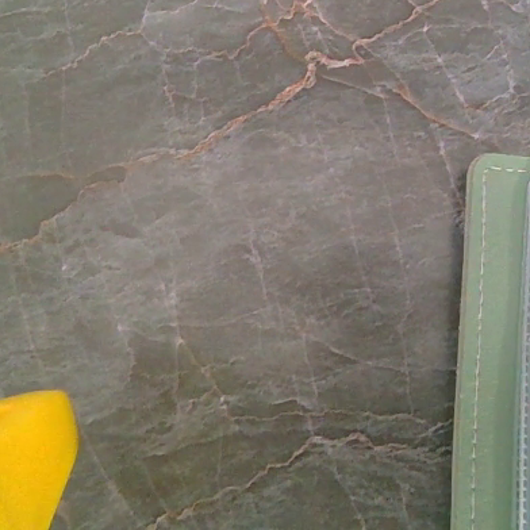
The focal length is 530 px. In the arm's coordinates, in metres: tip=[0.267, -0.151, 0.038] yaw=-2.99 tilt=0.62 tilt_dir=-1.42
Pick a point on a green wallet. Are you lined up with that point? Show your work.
Green wallet: pixel (490, 323)
Spot straight below the gripper: (334, 379)
Error right in the image: about 0.036 m
Error up in the image: about 0.013 m
Image right, in the arm's axes = (cos(yaw), sin(yaw)) = (cos(-2.99), sin(-2.99)) = (-0.989, -0.151)
Image up, in the arm's axes = (-sin(yaw), cos(yaw)) = (0.151, -0.989)
Move = error right * image right + error up * image up = 0.036 * (-0.989, -0.151) + 0.013 * (0.151, -0.989) = (-0.034, -0.018) m
Target = tip + move = (0.267, -0.151) + (-0.034, -0.018) = (0.233, -0.169) m
Length of the move = sqrt((-0.034)^2 + (-0.018)^2) = 0.038 m
Lined up (within 0.02 m)? 0.038 >= 0.02, so no
